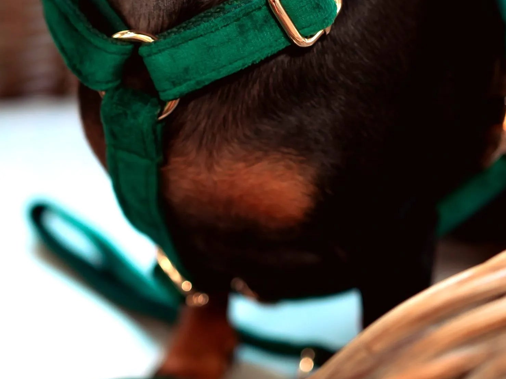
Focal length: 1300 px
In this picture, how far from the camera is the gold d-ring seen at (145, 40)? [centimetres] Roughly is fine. 48 cm
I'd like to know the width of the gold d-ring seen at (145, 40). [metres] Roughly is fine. 0.03 m
